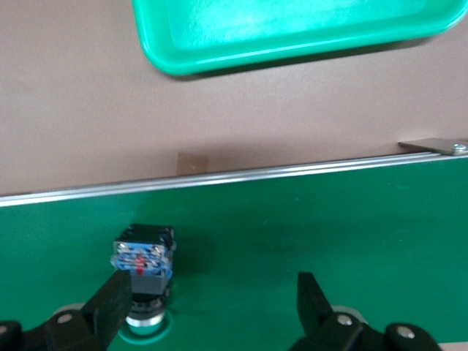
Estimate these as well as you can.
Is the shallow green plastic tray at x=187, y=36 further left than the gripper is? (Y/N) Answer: Y
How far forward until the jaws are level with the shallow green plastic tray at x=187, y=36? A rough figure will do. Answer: Something like 10 cm.
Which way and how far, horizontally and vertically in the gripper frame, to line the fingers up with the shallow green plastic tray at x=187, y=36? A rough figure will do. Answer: Move the gripper 3 cm to the left and 17 cm up.
